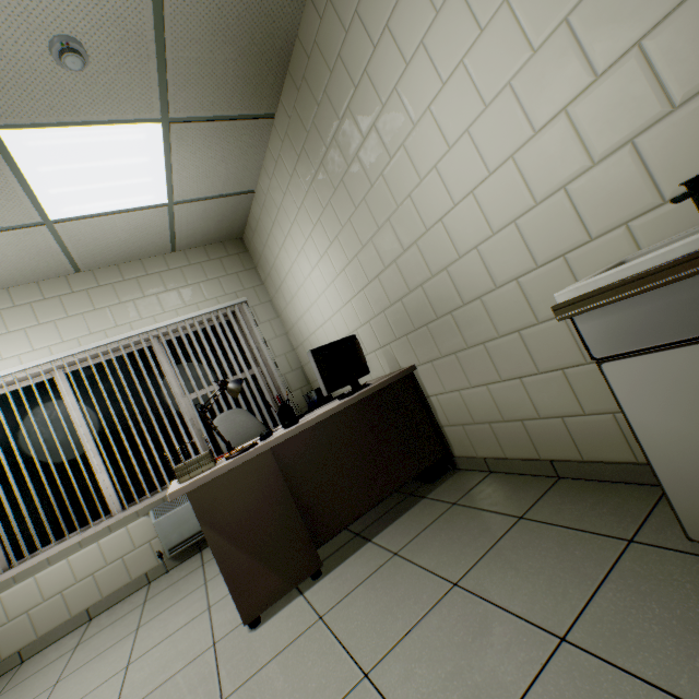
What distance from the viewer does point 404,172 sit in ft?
6.85

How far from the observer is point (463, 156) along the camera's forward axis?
1750 mm

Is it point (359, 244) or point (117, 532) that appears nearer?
point (359, 244)

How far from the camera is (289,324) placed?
4508 mm

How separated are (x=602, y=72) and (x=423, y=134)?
0.85 metres

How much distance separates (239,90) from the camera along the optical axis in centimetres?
262

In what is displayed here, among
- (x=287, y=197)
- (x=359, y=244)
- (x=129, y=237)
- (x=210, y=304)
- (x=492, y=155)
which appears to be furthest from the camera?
(x=210, y=304)

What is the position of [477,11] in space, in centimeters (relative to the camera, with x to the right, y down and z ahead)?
(54, -142, 147)

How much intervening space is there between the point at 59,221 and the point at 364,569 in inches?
145

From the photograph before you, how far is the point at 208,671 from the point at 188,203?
3723 millimetres

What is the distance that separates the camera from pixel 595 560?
1.32 m

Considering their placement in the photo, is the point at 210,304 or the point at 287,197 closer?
the point at 287,197

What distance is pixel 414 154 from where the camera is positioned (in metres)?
1.99

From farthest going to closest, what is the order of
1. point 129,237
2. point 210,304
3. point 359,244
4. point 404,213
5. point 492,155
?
point 210,304, point 129,237, point 359,244, point 404,213, point 492,155

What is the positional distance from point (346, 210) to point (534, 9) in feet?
5.11

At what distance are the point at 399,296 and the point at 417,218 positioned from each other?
0.58m

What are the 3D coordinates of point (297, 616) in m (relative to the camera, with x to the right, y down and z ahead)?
(-0.27, 1.40, 1.83)

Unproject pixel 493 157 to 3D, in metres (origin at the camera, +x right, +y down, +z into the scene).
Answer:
(0.67, -0.90, 1.63)

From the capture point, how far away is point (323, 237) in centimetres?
309

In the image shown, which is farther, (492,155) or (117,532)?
(117,532)

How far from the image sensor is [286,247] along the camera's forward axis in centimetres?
377

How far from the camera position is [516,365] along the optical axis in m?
1.94

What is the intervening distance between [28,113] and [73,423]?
9.37 ft
